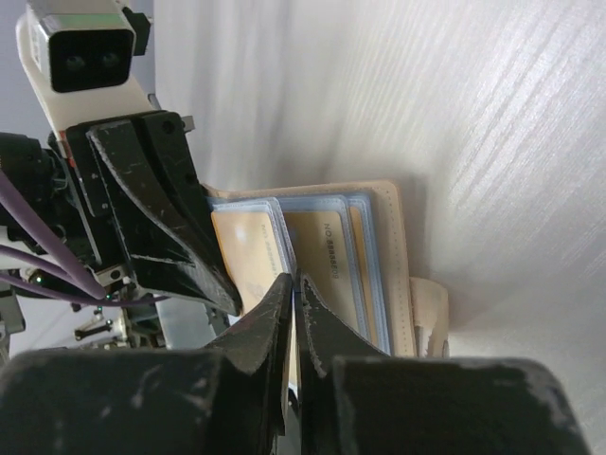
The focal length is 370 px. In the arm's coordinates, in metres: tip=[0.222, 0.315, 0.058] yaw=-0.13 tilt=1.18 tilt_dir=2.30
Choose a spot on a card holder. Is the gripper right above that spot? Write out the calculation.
Card holder: pixel (393, 246)
Going straight down, the gripper lands at: (328, 274)
Error right in the image ≈ 0.022 m
Error up in the image ≈ 0.015 m
Image right, in the arm's axes = (cos(yaw), sin(yaw)) = (cos(-0.13), sin(-0.13)) = (0.992, -0.130)
Image up, in the arm's axes = (-sin(yaw), cos(yaw)) = (0.130, 0.992)
Move = error right × image right + error up × image up = 0.022 × (0.992, -0.130) + 0.015 × (0.130, 0.992) = (0.024, 0.012) m
New position = tip + move = (0.222, 0.315) + (0.024, 0.012) = (0.246, 0.327) m
Distance to move = √(0.024² + 0.012²) = 0.027 m
Lined up (within 0.02 m)? 0.027 ≥ 0.02, so no
